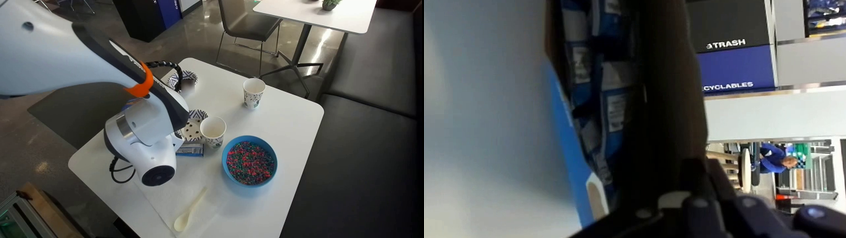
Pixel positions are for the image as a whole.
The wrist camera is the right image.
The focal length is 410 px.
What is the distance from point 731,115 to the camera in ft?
10.08

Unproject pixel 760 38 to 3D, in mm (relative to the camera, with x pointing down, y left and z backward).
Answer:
(-370, -583, -1939)

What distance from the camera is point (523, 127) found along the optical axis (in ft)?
0.77

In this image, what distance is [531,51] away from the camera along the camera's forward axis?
0.811ft

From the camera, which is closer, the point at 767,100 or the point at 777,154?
the point at 767,100

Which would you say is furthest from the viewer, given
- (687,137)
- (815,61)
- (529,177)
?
(815,61)

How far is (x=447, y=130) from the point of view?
183 mm

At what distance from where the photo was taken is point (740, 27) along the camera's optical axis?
191.0cm

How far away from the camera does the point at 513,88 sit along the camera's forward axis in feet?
0.75

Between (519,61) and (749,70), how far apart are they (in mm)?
1961

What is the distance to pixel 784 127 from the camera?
117.76 inches

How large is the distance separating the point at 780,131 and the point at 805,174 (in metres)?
2.90

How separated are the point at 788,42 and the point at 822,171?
10.631 feet

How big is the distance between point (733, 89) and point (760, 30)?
37.1 cm

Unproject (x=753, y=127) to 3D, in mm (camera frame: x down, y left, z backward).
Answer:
(69, -882, -3055)

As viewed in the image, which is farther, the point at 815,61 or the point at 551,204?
the point at 815,61

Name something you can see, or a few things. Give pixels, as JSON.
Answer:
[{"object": "box", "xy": [571, 147]}]

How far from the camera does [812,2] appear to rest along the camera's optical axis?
338.0cm
